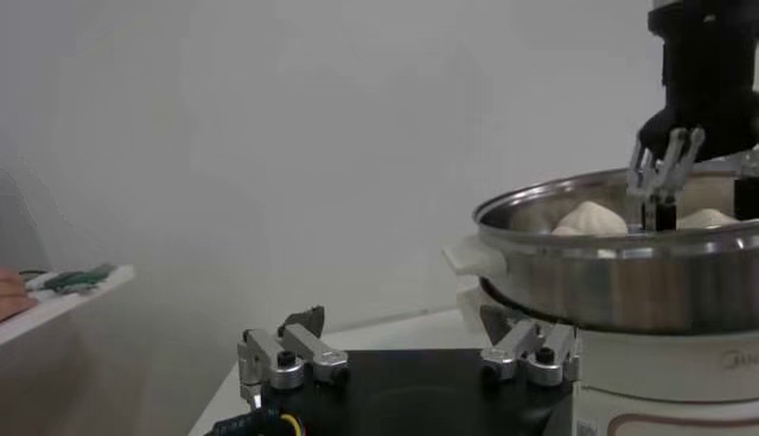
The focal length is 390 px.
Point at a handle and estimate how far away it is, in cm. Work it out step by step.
Position in the image: (476, 260)
Edge pixels: (454, 270), (494, 250)
Apparent span = √((494 − 454)² + (270 − 250)²) = 45 px
Physical span ≈ 4.0 cm
Depth = focal length × physical span / apparent span = 390 × 4.0 / 45 = 34.7 cm
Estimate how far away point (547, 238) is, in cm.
28.9
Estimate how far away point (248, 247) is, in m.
0.70
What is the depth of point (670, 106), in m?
0.28
